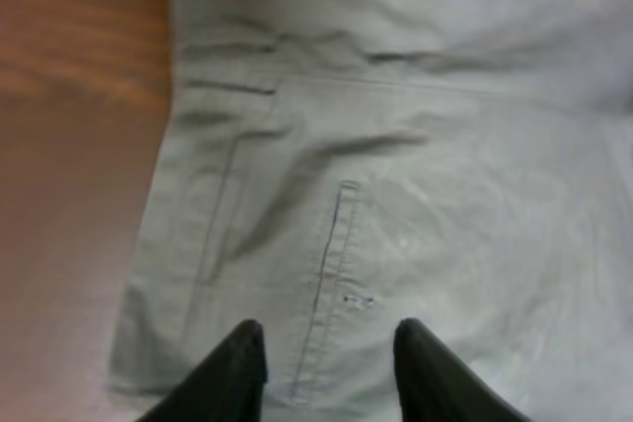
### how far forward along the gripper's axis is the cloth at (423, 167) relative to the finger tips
Close to 6.7 in.

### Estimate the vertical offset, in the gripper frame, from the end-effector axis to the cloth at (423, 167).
You'd move 1.0 in down.

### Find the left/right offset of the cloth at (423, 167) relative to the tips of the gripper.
Maybe 2.3 in to the right.

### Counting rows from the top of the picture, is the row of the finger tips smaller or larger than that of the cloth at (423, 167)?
The row number is larger for the finger tips.

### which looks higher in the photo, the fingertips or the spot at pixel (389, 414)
In the photo, the fingertips appear higher than the spot at pixel (389, 414).

